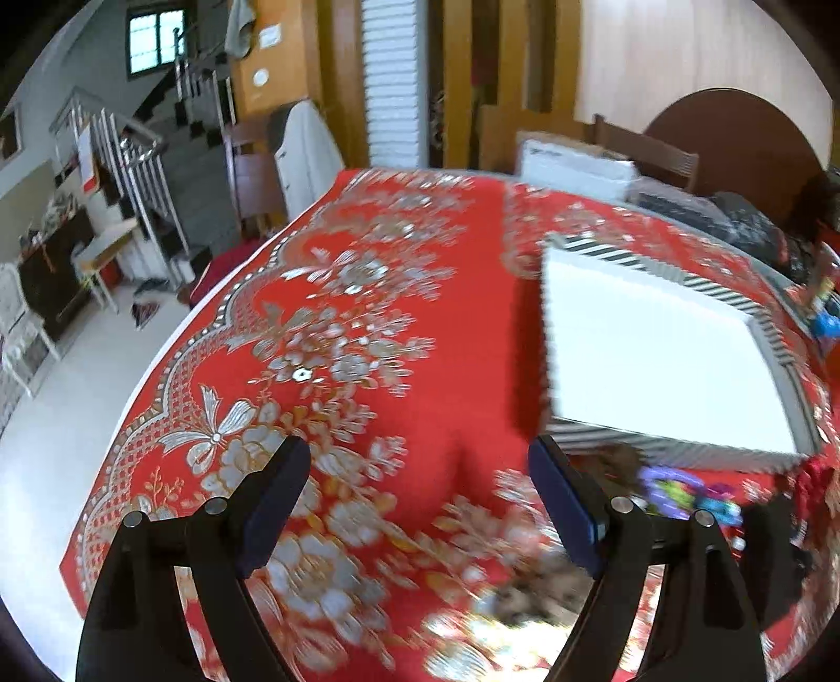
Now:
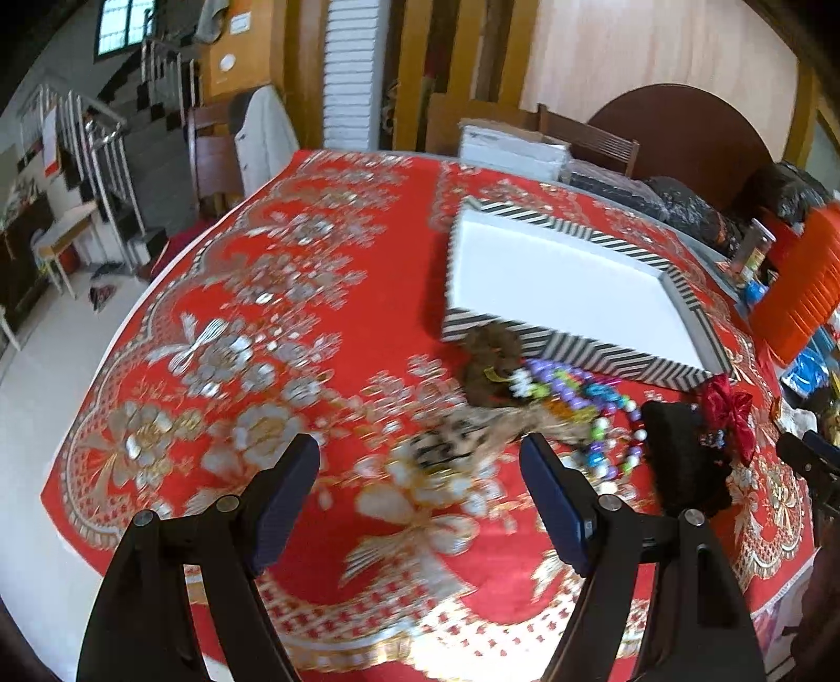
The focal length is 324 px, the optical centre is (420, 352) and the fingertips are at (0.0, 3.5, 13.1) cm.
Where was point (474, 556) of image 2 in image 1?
out of view
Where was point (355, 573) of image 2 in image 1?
out of view
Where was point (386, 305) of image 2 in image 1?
[463, 391]
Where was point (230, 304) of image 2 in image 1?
[260, 378]
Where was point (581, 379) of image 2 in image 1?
[692, 491]
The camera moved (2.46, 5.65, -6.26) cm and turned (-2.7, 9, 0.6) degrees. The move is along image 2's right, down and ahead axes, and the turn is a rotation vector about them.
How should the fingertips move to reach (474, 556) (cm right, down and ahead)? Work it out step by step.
Same point in image 1: out of view, so can't triangulate
Depth ~ 15.2 cm
Right of the camera ~ 3.0 cm
Down from the camera ~ 11.3 cm
From the fingertips = (right, down, depth) - fingertips = (3.0, 11.3, 15.2) - (0.0, 3.5, 13.1) = (3.0, 7.8, 2.1) cm
Between the fingers? no
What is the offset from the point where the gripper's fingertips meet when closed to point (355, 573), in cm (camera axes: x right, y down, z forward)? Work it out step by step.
Same point in image 1: out of view, so can't triangulate
Depth ~ 14.0 cm
Right of the camera ~ -3.5 cm
Down from the camera ~ 11.8 cm
From the fingertips = (right, down, depth) - fingertips = (-3.5, 11.8, 14.0) - (0.0, 3.5, 13.1) = (-3.5, 8.3, 0.9) cm
Between the fingers? no
